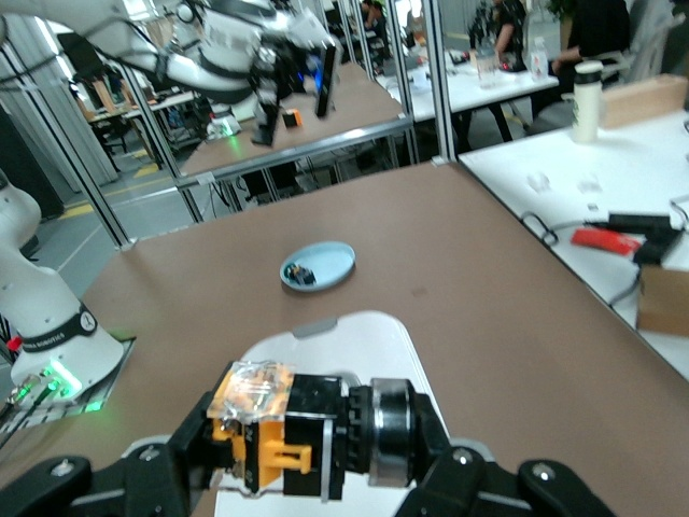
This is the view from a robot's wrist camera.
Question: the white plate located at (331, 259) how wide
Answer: around 0.180 metres

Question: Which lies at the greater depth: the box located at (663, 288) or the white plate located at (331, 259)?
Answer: the white plate

